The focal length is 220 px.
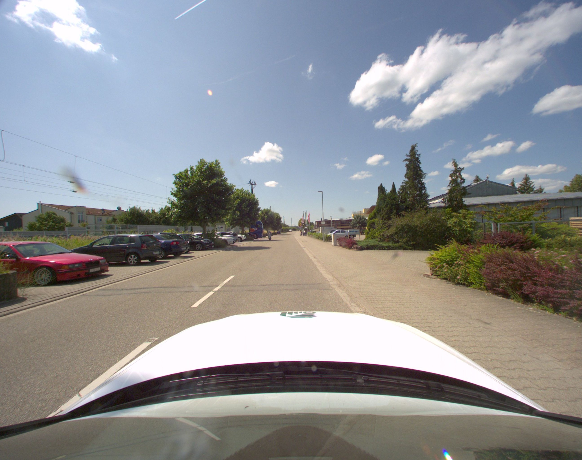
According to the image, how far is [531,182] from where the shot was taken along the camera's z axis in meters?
48.5

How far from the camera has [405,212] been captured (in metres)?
15.6

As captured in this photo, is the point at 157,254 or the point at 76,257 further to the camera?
the point at 157,254

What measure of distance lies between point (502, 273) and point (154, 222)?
2387 inches

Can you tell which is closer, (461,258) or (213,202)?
(461,258)

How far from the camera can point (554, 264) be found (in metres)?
3.75

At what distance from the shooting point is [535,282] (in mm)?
4015

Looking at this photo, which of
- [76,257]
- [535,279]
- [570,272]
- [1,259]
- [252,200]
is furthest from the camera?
[252,200]

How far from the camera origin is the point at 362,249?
15.7 metres

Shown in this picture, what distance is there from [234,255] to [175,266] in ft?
15.4

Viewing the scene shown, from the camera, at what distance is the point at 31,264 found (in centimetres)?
655

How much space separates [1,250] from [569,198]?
33011 millimetres

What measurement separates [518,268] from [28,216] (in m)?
81.6

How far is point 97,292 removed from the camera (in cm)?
589

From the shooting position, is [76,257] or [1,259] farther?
[76,257]

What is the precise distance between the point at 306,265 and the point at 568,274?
7.23 m

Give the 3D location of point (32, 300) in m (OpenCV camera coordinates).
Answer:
(-6.01, 1.63, 5.00)

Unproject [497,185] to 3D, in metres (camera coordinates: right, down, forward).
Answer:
(25.24, -5.31, 27.20)

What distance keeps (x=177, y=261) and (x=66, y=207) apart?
68681 mm

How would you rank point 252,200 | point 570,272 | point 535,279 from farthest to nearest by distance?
1. point 252,200
2. point 535,279
3. point 570,272

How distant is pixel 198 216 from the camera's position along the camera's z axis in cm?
2103

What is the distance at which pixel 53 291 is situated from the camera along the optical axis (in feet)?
18.8

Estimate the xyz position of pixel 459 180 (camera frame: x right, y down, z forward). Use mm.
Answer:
(13145, -3768, 17371)
